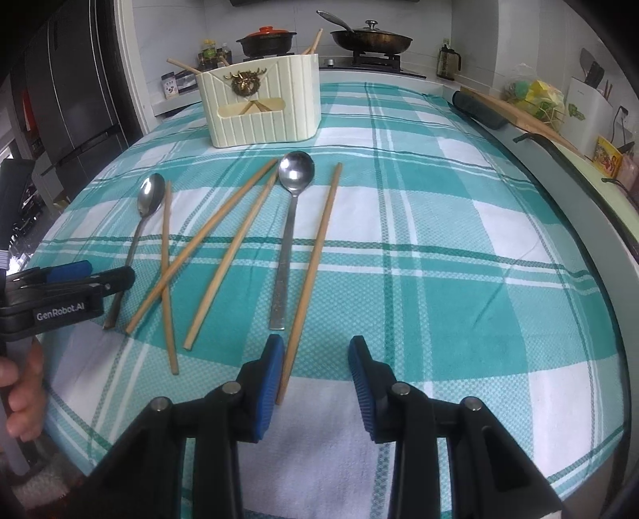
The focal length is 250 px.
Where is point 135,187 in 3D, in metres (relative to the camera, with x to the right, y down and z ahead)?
(-0.262, -0.130, 0.270)

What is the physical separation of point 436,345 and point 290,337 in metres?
0.082

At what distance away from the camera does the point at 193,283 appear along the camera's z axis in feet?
0.520

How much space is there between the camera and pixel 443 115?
41.3 centimetres

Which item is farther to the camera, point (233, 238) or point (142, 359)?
point (233, 238)

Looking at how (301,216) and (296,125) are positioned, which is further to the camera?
(296,125)

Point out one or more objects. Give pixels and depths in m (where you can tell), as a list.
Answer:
- cream holder (260, 104): 0.254 m
- cutting board (527, 116)

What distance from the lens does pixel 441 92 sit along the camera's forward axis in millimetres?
514

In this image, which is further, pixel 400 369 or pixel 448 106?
pixel 448 106

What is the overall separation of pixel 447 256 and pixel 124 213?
0.349 meters

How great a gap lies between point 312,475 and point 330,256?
13.3cm

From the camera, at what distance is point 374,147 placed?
27.6 centimetres

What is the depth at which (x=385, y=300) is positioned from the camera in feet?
0.473

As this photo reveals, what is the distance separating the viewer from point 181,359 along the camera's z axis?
12.3cm

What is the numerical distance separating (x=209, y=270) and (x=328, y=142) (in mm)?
233

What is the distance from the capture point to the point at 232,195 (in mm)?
223

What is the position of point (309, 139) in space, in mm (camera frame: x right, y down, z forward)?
(-8, -187, 301)

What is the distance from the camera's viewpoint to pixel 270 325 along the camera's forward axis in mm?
137
